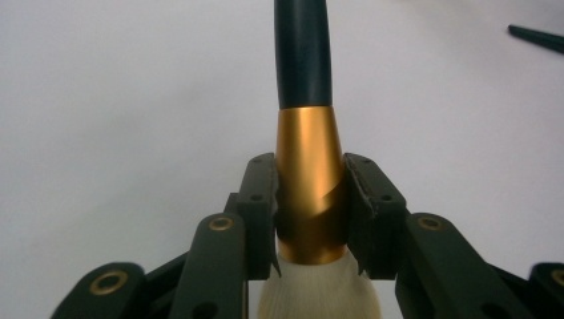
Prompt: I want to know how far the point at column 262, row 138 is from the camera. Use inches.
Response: 7.9 inches

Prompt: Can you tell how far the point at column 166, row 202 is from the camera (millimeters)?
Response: 169 millimeters

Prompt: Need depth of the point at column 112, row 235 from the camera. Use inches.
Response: 6.1 inches

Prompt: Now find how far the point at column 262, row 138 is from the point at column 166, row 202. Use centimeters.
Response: 7.4 centimeters

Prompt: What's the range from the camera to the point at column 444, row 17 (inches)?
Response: 12.5 inches

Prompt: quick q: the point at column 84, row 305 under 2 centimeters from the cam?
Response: no

